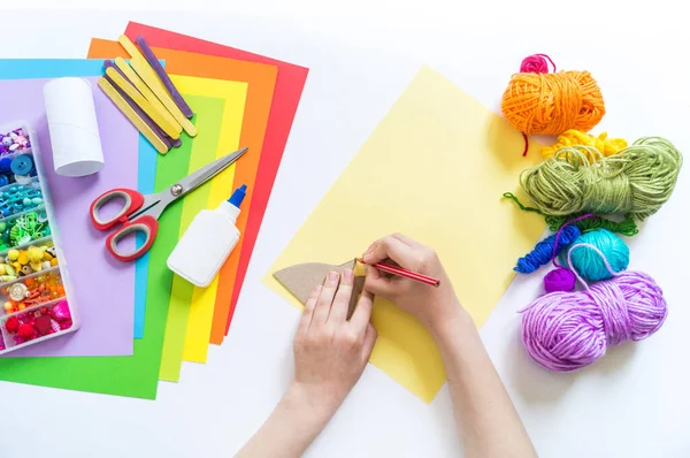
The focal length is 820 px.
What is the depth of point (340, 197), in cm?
91.1
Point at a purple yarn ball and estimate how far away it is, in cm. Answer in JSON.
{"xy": [591, 320], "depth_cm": 83.5}
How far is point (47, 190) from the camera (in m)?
0.90
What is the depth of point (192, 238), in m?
0.87
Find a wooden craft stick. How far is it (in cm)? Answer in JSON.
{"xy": [155, 84], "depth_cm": 91.9}
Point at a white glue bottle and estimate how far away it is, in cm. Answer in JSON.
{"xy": [207, 242], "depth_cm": 87.2}
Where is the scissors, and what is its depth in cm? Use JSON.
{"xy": [150, 206], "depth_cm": 89.3}
